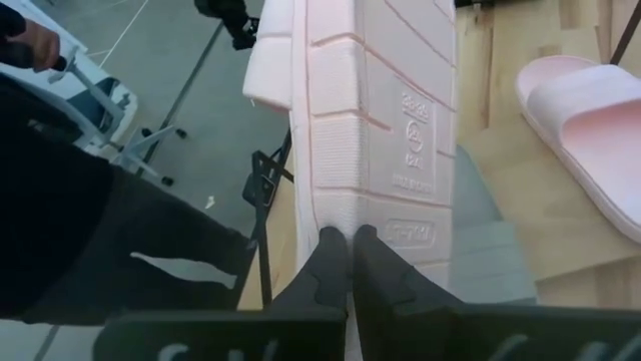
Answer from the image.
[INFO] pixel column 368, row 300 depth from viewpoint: 78 millimeters
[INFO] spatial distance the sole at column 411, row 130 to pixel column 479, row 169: 324 millimeters
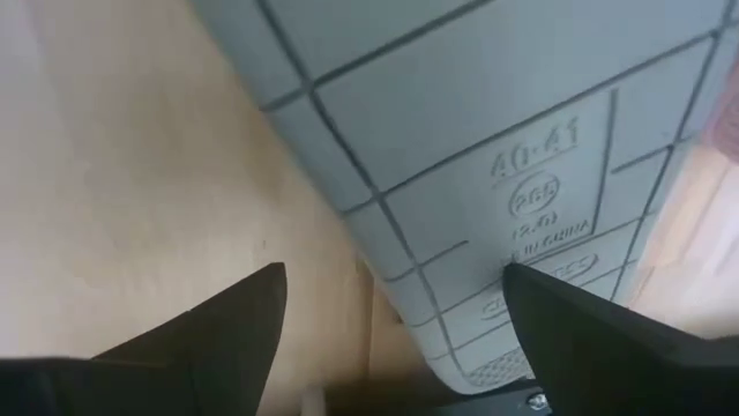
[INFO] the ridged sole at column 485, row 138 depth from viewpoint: 83 millimeters
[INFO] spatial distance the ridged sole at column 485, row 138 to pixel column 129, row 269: 144 millimeters
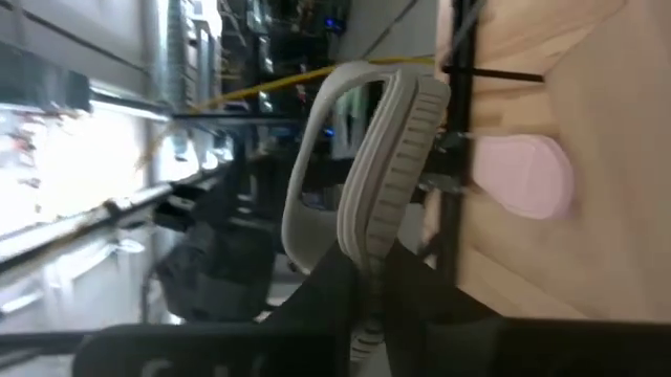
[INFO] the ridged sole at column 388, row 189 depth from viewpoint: 94 millimeters
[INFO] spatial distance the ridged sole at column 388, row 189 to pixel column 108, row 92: 4078 millimeters
